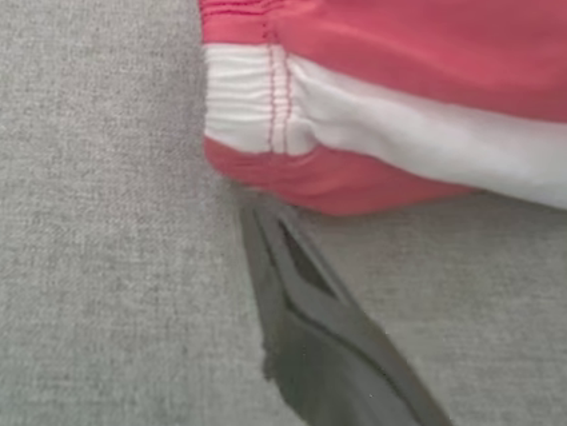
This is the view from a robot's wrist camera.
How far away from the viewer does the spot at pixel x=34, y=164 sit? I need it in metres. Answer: about 0.141m
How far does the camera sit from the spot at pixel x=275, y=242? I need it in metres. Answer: about 0.097m
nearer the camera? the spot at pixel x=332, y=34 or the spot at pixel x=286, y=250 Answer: the spot at pixel x=286, y=250
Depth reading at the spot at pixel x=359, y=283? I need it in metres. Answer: about 0.149m
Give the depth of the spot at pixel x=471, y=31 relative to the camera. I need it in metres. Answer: about 0.143m
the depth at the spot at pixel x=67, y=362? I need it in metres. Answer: about 0.118m
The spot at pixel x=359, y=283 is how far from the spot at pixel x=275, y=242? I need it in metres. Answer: about 0.056m
